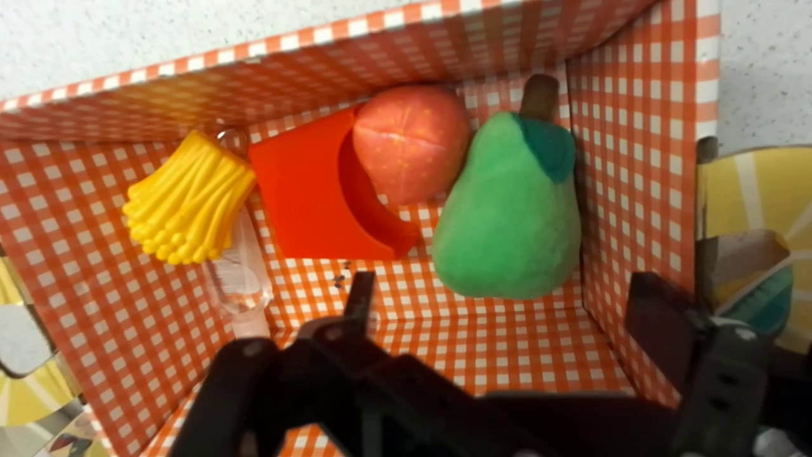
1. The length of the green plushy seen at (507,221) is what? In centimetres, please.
7.6 cm
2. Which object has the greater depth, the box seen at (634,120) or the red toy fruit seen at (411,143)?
the red toy fruit
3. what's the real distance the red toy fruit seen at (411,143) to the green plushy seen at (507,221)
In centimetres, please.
4.9 cm
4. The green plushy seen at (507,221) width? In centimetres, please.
5.1 cm
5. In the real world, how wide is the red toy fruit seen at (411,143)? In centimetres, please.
5.0 cm
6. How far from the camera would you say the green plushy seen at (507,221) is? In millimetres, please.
181 mm
